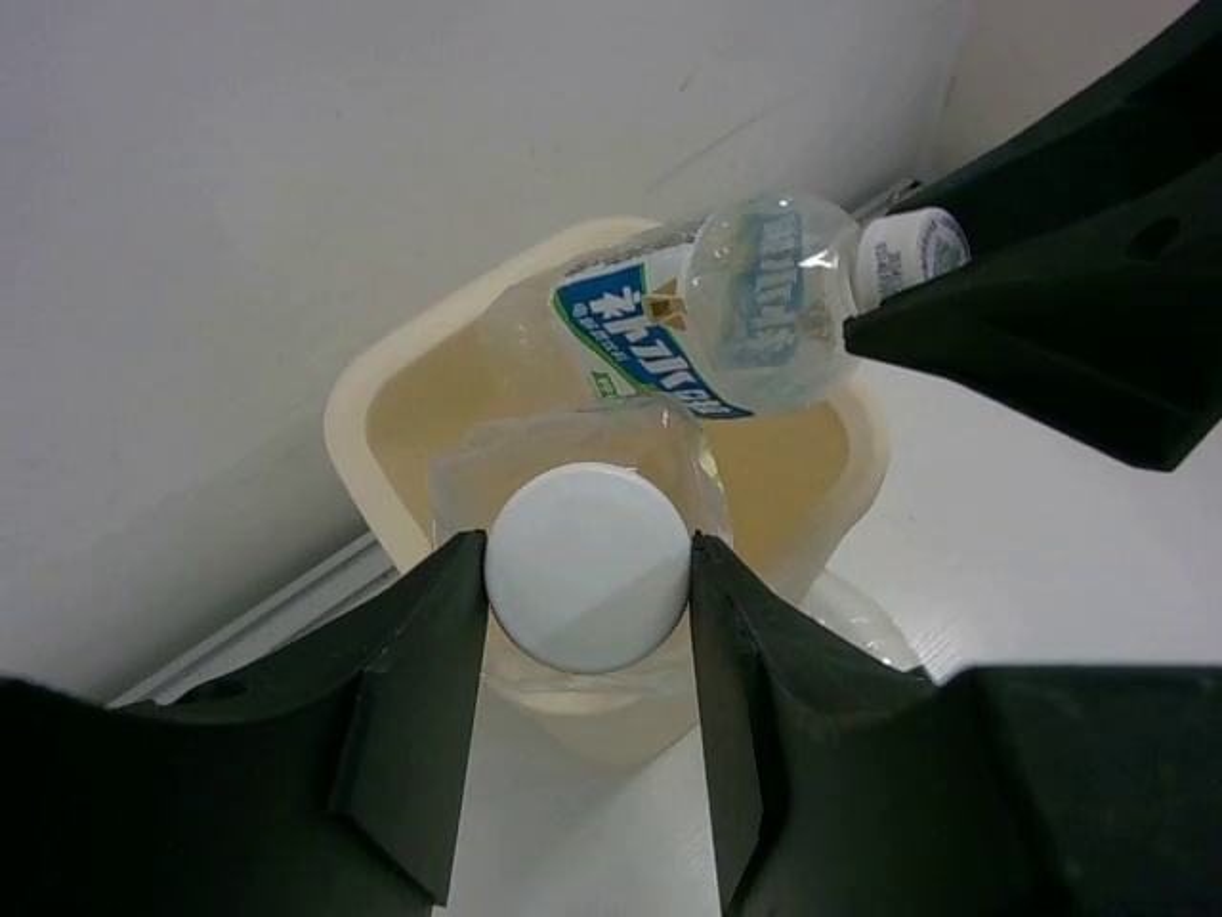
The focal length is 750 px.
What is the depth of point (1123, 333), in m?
0.152
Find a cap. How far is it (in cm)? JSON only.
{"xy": [587, 558], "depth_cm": 14.0}
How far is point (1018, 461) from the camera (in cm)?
60.0
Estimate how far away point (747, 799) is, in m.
0.081
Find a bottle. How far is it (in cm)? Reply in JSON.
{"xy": [722, 310], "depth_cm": 21.0}
